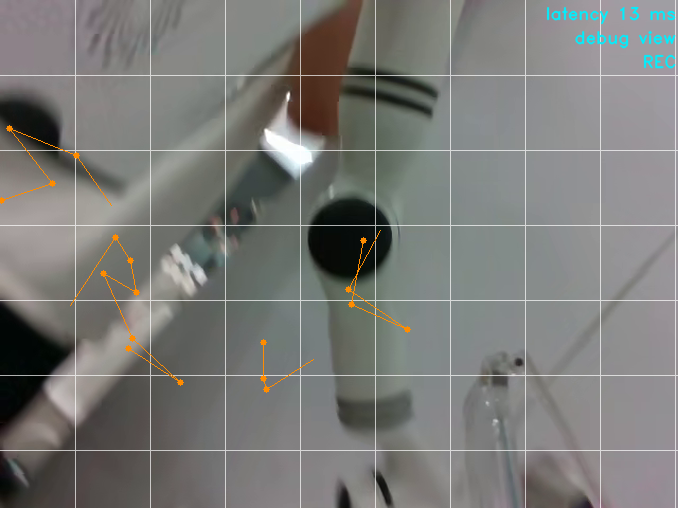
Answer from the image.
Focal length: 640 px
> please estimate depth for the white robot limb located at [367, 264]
42.5 cm
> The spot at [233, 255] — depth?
75.9 cm
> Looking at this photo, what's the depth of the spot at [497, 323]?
74.9 cm
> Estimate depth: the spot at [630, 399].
74.3 cm
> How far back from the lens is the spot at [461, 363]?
74.5 cm
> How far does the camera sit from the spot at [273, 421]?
74.1 cm
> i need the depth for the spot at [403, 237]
75.9 cm
